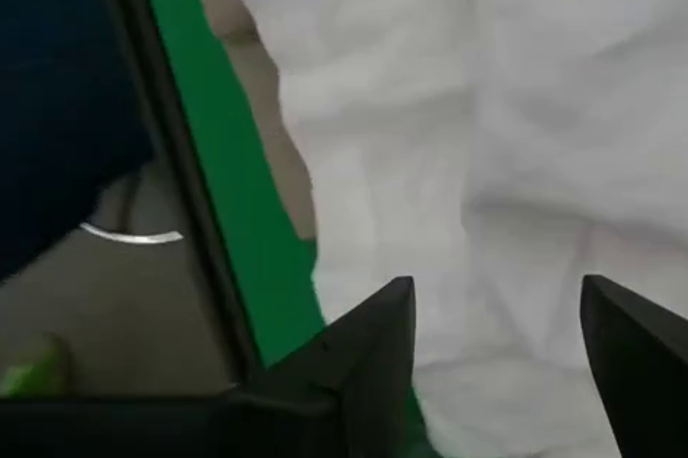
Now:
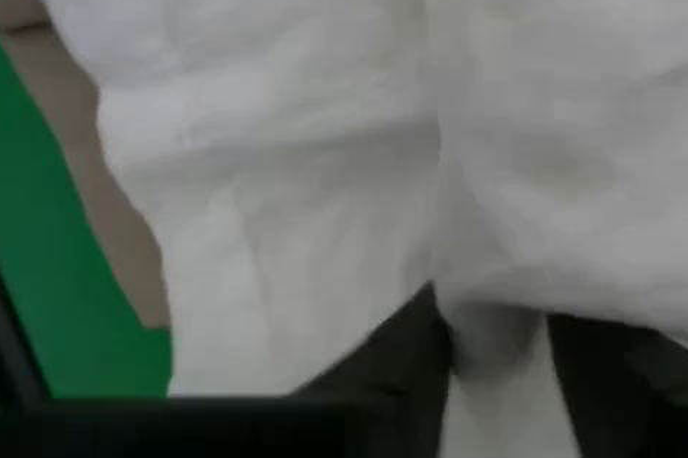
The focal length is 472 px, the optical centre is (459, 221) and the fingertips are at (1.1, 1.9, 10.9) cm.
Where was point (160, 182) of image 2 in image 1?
[314, 132]
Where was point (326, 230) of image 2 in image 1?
[415, 170]
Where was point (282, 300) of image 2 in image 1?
[385, 218]
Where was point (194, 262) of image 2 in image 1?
[332, 188]
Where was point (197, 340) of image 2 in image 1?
[332, 244]
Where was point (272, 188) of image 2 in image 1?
[379, 140]
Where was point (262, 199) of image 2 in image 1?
[373, 148]
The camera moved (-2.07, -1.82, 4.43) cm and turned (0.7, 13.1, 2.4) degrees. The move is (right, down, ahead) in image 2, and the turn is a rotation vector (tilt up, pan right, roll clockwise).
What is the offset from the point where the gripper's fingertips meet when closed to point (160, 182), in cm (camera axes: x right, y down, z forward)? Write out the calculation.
Match in image 1: (314, 132)
Lens distortion: small
Without the rotation = (314, 132) rotated by (-0.7, -13.1, -2.4) degrees = (181, 138)
Parallax in y = 138 - 182 = -44 px
Pixels from centre = 138 - 221 = -83 px
Depth = (focal length * move down - pixels from centre * move ahead) / parallax = (472 * (-1.82) - (-83) * 4.43) / (-44) = (-859.04 - (-367.69)) / (-44) = -491.35 / (-44) = 11.2 cm
Right of the camera = (x - centre x) * depth / focal length = (160 - 459) * 11.2 / 472 = -7.1 cm
Down from the camera = (y - centre y) * depth / focal length = (182 - 221) * 11.2 / 472 = -0.9 cm
From the fingertips = (right, down, depth) - fingertips = (-7.1, -0.9, 11.2) - (1.1, 1.9, 10.9) = (-8.2, -2.8, 0.3) cm
Between the fingers? no
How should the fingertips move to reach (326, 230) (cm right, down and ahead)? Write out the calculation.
Match in image 1: (415, 170)
Lens distortion: small
Without the rotation = (415, 170) rotated by (-0.7, -13.1, -2.4) degrees = (300, 178)
Parallax in y = 178 - 230 = -52 px
Pixels from centre = 178 - 221 = -43 px
Depth = (focal length * move down - pixels from centre * move ahead) / parallax = (472 * (-1.82) - (-43) * 4.43) / (-52) = (-859.04 - (-190.49)) / (-52) = -668.55 / (-52) = 12.9 cm
Right of the camera = (x - centre x) * depth / focal length = (326 - 459) * 12.9 / 472 = -3.6 cm
Down from the camera = (y - centre y) * depth / focal length = (230 - 221) * 12.9 / 472 = 0.2 cm
From the fingertips = (right, down, depth) - fingertips = (-3.6, 0.2, 12.9) - (1.1, 1.9, 10.9) = (-4.7, -1.7, 2.0) cm
Between the fingers? no
